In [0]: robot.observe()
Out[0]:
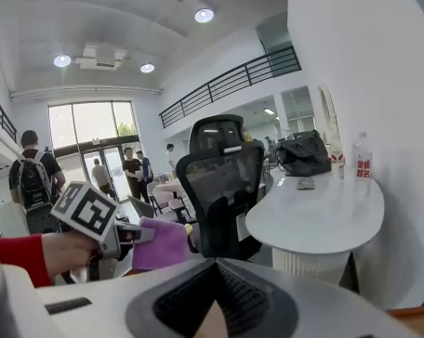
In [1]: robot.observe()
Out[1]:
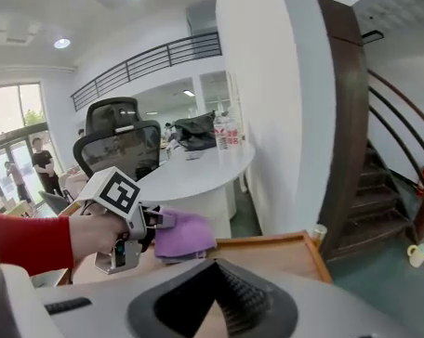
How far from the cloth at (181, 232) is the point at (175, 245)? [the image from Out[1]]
Just about 3cm.
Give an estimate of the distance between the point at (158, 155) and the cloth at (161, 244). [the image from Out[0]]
Just about 618cm.
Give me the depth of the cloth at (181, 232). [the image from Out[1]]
29cm from the camera.
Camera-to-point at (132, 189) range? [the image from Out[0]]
Maybe 287cm.
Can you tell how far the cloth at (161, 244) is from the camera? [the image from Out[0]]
Depth: 27cm.
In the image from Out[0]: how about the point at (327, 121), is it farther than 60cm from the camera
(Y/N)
Y
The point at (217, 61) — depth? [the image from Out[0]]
Approximately 436cm.
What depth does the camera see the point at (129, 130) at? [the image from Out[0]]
Its depth is about 532cm.
